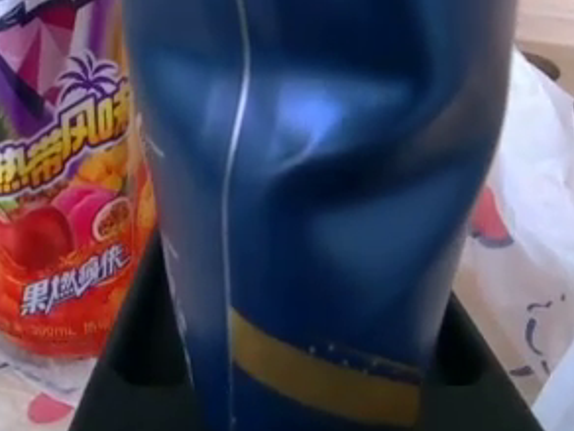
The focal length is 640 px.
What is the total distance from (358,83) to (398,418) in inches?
1.44

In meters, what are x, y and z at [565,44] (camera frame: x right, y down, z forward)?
(0.163, -0.101, 0.393)

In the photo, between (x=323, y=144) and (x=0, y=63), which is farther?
(x=0, y=63)

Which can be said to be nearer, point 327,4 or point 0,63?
point 327,4

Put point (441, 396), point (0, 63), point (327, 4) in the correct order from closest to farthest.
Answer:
point (327, 4) < point (441, 396) < point (0, 63)

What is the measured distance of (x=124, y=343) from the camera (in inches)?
3.34

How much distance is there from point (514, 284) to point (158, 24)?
0.523ft

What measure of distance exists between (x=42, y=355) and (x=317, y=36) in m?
0.171

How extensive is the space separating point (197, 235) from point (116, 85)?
0.108 meters

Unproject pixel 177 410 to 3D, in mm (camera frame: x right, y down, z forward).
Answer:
(-13, 24, 76)

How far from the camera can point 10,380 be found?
186 millimetres

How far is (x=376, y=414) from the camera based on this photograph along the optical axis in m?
0.065

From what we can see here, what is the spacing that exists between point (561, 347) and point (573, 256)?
0.023 meters

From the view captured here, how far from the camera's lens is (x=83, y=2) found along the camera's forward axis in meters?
0.134

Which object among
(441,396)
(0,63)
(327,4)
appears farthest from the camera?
(0,63)

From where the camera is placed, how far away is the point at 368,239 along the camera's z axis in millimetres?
52

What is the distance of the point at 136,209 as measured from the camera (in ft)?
0.580

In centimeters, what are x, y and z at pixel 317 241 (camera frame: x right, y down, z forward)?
(0.2, 0.2, 5.1)

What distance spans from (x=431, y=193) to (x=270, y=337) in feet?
0.061

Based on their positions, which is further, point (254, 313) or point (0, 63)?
point (0, 63)

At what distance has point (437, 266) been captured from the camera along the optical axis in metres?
0.057

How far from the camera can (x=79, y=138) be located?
0.153 m

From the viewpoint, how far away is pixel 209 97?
1.90 inches
